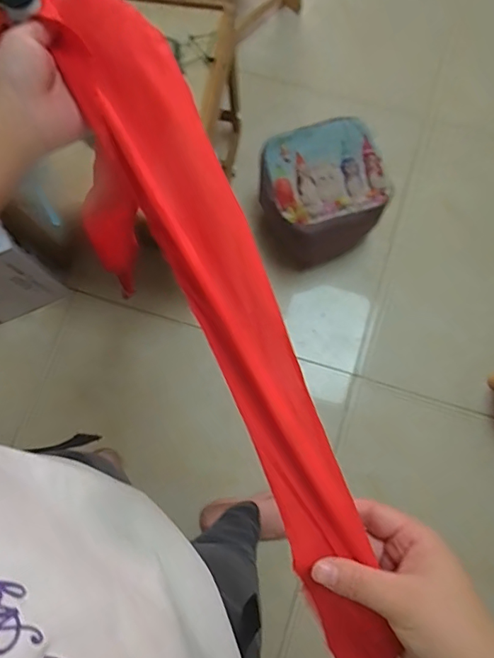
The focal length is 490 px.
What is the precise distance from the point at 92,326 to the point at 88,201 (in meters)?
0.595

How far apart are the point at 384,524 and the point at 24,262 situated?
101.1 cm

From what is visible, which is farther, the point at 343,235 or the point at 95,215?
the point at 343,235

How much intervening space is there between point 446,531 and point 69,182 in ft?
4.368

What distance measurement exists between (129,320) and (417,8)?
1.301 meters

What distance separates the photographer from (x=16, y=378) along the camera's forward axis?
1199 mm

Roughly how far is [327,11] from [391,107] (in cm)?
35.0

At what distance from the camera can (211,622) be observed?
32.8cm

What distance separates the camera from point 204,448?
3.920 feet

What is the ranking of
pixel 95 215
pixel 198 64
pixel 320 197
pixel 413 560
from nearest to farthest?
pixel 413 560, pixel 95 215, pixel 198 64, pixel 320 197

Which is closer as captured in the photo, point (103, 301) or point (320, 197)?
point (320, 197)

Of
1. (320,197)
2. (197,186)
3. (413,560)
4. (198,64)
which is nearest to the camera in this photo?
(413,560)

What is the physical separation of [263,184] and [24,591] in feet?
3.513

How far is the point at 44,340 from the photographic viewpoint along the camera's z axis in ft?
4.151

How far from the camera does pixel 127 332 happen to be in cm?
127.6

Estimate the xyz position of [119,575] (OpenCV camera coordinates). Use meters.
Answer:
(-0.065, 0.126, 0.248)

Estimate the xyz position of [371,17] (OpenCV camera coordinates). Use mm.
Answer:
(385, -961, 1496)

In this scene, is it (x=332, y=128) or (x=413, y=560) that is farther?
(x=332, y=128)

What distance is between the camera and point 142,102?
36.3 cm

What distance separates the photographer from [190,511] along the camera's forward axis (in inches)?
45.99

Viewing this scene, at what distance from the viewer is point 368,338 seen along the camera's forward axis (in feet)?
4.366

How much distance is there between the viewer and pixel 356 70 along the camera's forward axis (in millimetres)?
1480

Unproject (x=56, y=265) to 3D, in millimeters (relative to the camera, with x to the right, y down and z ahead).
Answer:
(-478, -159, 1219)
